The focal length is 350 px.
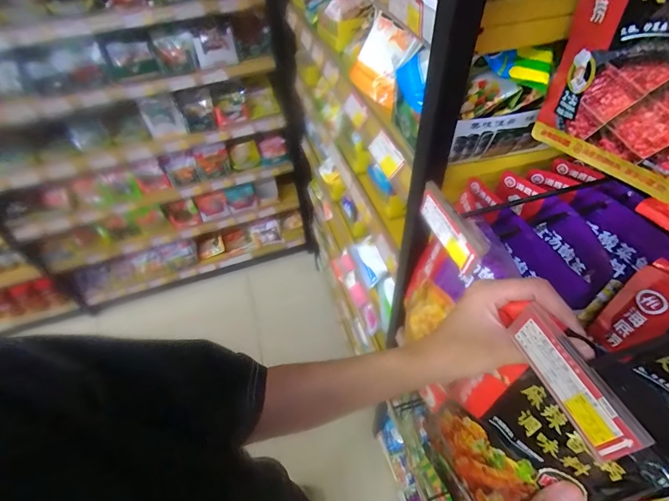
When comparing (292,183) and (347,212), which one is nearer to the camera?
(347,212)

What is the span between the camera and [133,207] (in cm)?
149.8

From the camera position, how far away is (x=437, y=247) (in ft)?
1.602

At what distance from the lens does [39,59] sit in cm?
106.6

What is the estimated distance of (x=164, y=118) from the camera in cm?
138.8

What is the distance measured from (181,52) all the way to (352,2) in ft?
2.479

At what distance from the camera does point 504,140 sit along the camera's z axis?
45.2 cm

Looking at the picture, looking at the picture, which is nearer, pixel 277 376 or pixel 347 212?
pixel 277 376

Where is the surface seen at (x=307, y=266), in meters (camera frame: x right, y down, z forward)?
(-0.152, 0.091, 1.942)

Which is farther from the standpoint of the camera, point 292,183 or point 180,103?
point 292,183

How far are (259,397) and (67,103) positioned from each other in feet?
4.679

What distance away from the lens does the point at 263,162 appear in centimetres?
153.9

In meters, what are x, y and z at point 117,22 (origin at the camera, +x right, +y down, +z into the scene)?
(-0.642, -0.675, 1.034)

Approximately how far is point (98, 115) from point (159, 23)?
43.9cm

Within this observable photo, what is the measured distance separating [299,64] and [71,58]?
2.378 ft

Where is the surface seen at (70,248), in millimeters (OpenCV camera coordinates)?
(-1082, -9, 1429)

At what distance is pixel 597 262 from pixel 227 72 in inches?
49.52

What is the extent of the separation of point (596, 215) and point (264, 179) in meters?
1.361

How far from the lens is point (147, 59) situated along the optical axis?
116.4 centimetres

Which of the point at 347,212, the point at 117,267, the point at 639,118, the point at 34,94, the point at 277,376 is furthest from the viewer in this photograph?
the point at 117,267

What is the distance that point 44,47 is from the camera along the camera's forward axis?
3.449 feet

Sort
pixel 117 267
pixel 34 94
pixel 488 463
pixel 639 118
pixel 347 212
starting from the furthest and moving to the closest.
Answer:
1. pixel 117 267
2. pixel 34 94
3. pixel 347 212
4. pixel 488 463
5. pixel 639 118

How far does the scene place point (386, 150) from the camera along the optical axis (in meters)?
0.529
